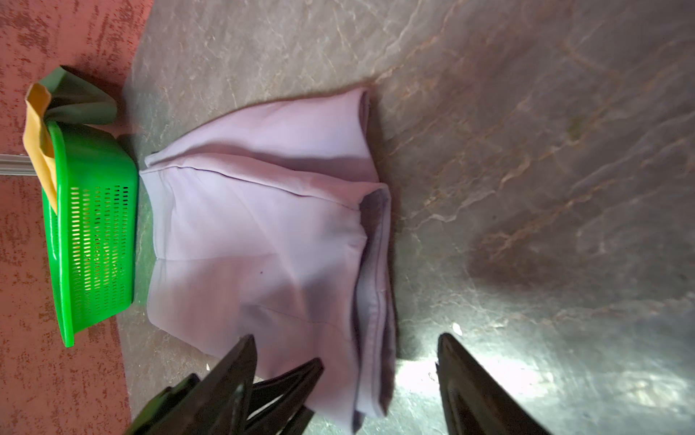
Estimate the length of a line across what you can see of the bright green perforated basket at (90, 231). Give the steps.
True span ≈ 33.9 cm
Edges: (84, 328), (93, 128)
Span in pixels = √((93 - 84)² + (328 - 128)²) = 200 px
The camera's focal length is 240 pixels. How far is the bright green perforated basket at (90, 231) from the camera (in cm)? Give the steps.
Depth = focal length · true span / span in pixels = 240 · 33.9 / 200 = 40.7 cm
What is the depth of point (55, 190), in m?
0.36
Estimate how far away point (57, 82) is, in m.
0.42
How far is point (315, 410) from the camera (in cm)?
15.1
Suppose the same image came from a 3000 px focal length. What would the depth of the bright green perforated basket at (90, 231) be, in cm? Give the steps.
Depth = focal length · true span / span in pixels = 3000 · 33.9 / 200 = 508.5 cm
